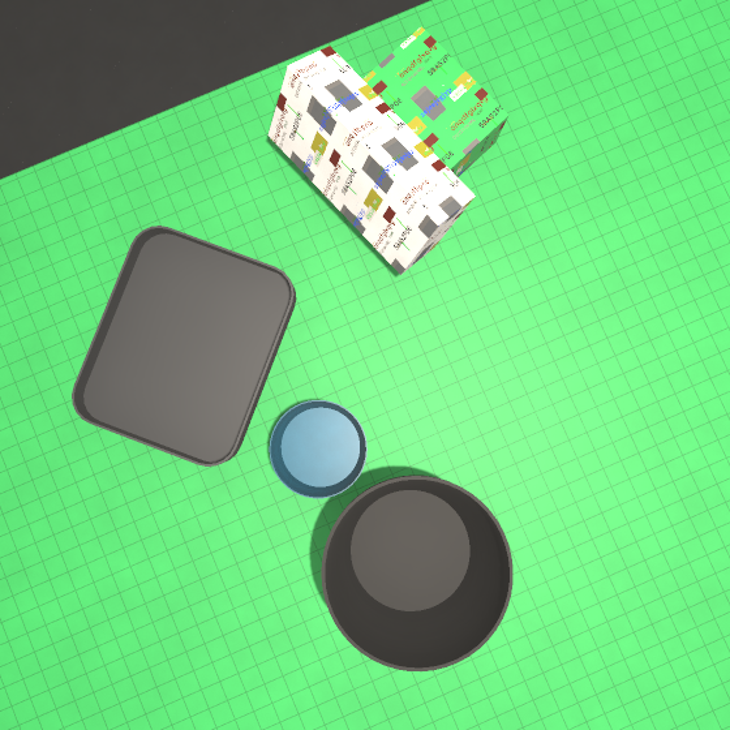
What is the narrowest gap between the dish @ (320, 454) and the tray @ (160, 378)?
26mm
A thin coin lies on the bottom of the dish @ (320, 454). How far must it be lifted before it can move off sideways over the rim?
26mm
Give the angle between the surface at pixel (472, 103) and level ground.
0 degrees
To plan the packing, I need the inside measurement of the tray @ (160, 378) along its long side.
179mm
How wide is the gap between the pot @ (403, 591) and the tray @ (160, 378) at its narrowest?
109mm
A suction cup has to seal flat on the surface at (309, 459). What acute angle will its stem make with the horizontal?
90 degrees
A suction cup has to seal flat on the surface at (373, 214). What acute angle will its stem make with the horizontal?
27 degrees
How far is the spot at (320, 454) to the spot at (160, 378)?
157mm
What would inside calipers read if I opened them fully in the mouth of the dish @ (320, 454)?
80mm
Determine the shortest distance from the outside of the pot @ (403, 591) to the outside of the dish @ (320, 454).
14mm
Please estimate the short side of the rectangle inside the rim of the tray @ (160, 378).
146mm
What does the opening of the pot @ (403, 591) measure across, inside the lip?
139mm
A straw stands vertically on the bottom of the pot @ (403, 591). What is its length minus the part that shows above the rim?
74mm
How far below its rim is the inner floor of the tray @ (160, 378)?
18mm
